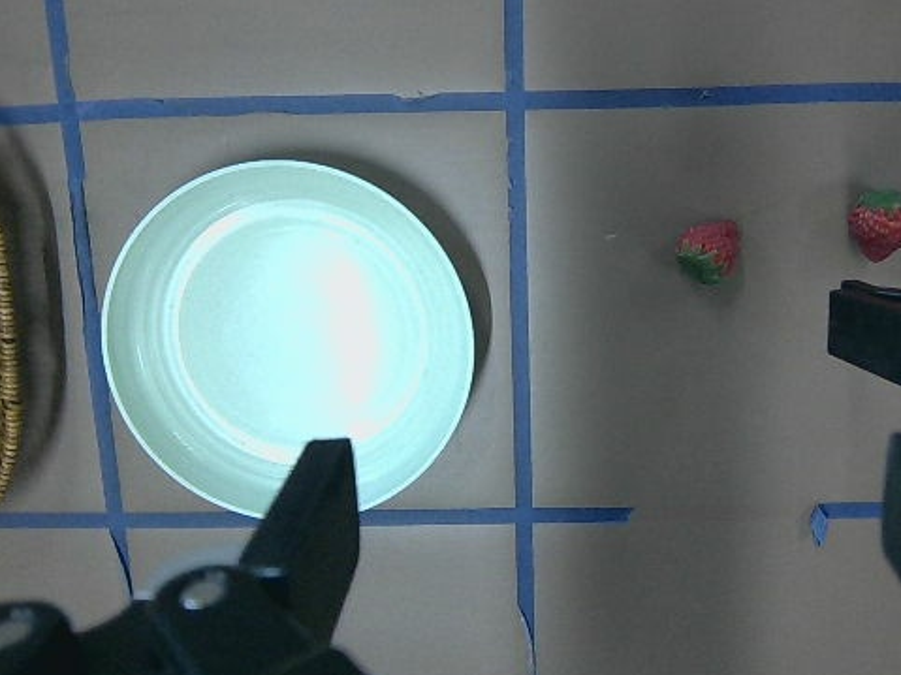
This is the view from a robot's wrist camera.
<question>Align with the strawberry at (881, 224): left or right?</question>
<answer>right</answer>
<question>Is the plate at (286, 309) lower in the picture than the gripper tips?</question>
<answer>no</answer>
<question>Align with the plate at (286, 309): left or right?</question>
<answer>left</answer>
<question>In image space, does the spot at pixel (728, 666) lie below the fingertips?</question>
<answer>yes</answer>
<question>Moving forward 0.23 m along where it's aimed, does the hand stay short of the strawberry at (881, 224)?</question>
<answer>yes</answer>
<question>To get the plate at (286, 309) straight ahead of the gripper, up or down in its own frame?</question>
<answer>down</answer>
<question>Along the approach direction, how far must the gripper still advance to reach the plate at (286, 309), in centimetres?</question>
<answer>31.0 cm</answer>
